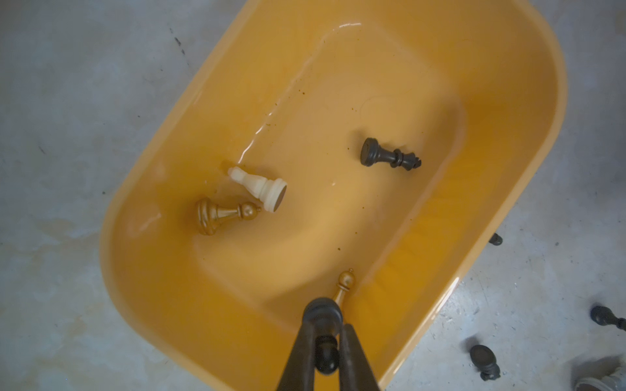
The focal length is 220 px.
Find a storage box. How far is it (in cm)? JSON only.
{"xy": [153, 271], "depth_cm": 12.7}
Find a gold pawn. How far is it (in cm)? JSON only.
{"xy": [226, 214], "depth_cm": 15.6}
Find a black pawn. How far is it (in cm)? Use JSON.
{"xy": [321, 315], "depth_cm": 10.5}
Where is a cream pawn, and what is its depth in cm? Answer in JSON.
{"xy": [258, 186], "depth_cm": 15.1}
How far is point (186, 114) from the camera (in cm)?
10.5
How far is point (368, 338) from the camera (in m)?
0.140
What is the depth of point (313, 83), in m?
0.167
